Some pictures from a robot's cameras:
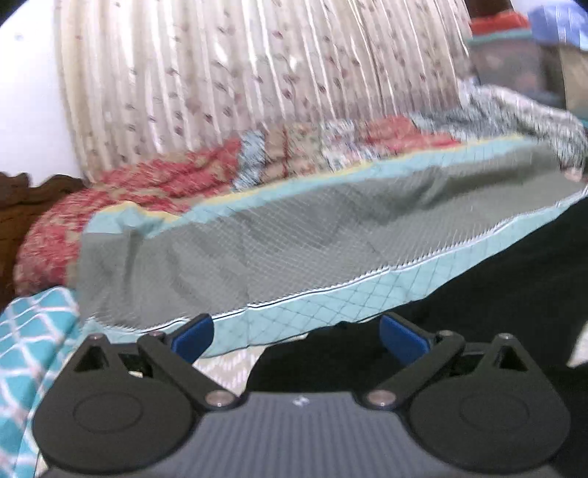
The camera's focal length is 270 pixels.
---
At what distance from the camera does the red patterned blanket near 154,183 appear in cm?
78
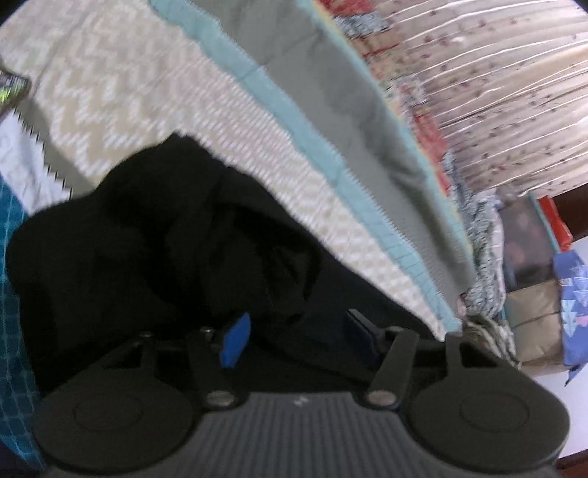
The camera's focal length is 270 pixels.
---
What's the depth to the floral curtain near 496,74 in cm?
83
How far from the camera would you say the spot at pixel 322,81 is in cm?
49
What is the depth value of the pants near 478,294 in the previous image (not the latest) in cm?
30
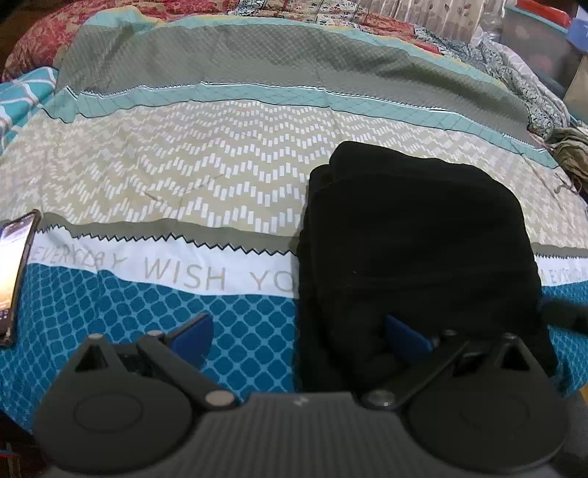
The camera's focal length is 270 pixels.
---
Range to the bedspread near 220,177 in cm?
26
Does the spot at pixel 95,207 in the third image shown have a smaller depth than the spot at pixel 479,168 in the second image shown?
yes
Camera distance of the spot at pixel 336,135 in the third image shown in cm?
34
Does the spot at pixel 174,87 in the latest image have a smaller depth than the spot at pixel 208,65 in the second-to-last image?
no
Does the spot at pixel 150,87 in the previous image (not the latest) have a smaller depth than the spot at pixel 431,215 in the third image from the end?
yes
